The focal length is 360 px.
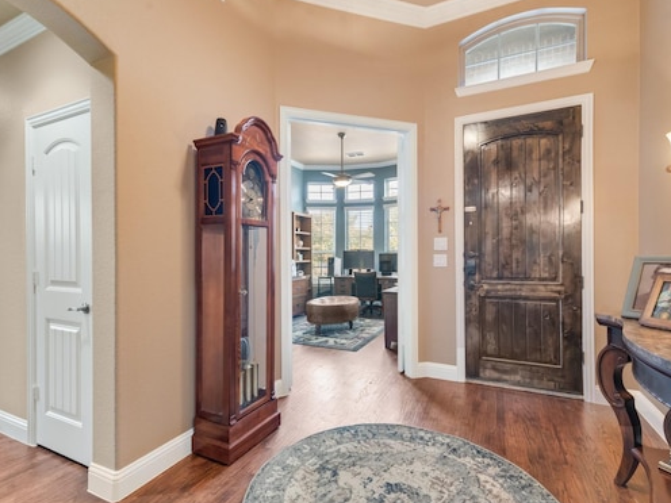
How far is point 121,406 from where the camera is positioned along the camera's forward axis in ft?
5.91

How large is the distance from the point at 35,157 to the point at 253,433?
2.28 m

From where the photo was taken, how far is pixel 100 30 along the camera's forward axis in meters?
1.71

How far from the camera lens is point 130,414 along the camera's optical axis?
72.7 inches

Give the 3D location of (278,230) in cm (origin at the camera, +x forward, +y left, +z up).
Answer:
(309, 50, 18)

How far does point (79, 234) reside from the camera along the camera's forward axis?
6.92ft

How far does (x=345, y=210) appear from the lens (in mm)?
8279

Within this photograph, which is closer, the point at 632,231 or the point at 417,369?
the point at 632,231

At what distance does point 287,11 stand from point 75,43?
2.01m

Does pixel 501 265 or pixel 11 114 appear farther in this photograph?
pixel 501 265

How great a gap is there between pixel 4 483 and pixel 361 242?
688cm

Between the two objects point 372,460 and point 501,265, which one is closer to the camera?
point 372,460

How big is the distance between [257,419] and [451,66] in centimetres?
348

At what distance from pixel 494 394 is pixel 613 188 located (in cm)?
194

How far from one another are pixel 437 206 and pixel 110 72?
278 cm

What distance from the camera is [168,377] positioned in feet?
6.78

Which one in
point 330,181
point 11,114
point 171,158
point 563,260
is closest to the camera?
point 171,158

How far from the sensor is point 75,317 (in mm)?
2106

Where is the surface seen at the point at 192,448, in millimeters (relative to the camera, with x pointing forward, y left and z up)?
(2179, 878, -1208)

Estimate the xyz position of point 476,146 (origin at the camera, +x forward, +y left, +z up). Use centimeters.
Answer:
(342, -130, 96)

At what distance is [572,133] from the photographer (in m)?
3.10

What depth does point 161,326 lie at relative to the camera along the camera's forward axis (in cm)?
203

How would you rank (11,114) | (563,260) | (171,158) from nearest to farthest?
(171,158) < (11,114) < (563,260)
